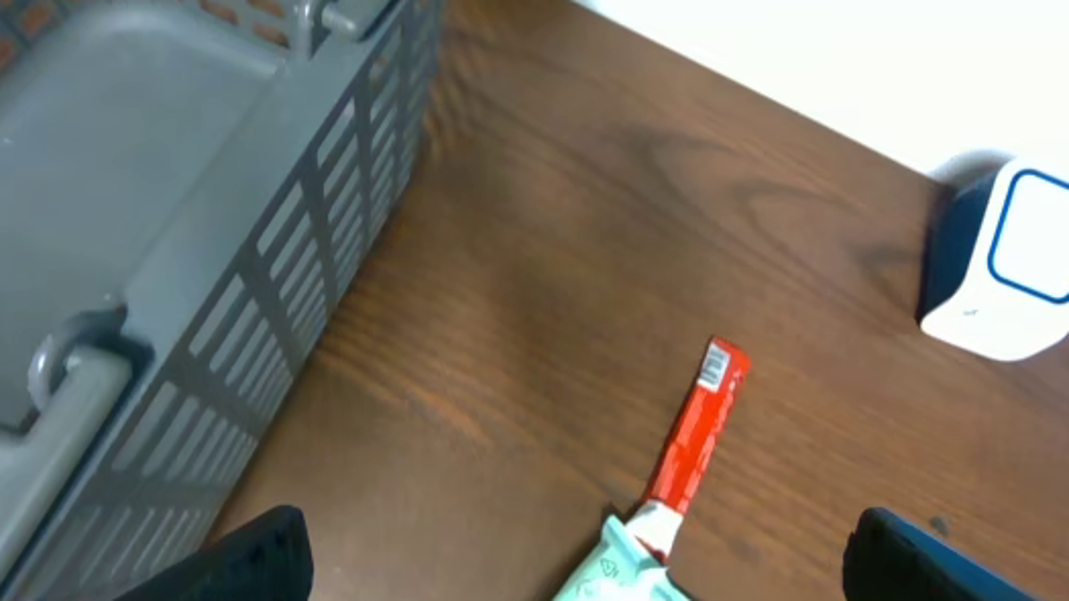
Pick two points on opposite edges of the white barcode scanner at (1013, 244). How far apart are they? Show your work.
Real size ~ 13.9 cm
Edge pixels: (977, 353), (1039, 168)
Size in the image = sqrt((1039 - 977)**2 + (353 - 168)**2) = 195 px
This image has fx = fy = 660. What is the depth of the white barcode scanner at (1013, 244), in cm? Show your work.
Depth = focal length * real size / size in the image = 660 * 13.9 / 195 = 47.0 cm
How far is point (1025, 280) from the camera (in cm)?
45.5
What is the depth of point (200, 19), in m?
0.411
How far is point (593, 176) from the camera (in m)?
0.490
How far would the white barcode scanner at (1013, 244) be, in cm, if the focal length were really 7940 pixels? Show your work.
Depth = focal length * real size / size in the image = 7940 * 13.9 / 195 = 566.0 cm
